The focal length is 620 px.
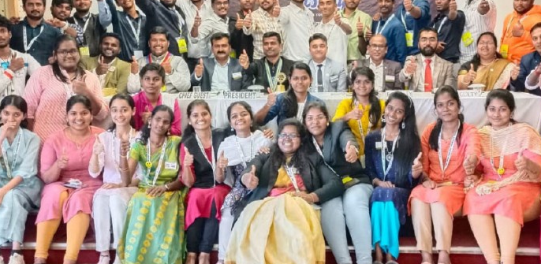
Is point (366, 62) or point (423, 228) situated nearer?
point (423, 228)

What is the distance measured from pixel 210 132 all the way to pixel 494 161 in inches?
69.1

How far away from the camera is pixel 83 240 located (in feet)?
13.0

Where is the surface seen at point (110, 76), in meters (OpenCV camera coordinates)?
(-1.22, -0.43, 4.84)

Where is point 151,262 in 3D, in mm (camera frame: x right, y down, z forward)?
(-686, 755, 3641)

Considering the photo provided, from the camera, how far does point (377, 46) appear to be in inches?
185

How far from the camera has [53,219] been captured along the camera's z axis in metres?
3.83

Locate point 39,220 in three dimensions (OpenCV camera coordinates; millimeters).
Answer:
(-1384, 532, 3825)

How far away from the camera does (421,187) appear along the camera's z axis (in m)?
3.68

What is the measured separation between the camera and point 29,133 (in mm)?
4069

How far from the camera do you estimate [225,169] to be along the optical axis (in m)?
3.87

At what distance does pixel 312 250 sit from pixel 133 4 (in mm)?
2936

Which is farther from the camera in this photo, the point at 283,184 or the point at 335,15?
the point at 335,15

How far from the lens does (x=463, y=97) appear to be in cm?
410

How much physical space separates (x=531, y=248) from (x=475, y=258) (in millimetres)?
329

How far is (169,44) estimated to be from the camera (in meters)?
5.33

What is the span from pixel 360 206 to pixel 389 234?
0.77ft

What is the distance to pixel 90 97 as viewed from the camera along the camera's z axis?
425 cm

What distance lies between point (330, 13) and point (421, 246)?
237 cm

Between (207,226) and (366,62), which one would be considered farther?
(366,62)

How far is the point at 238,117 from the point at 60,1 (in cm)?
238
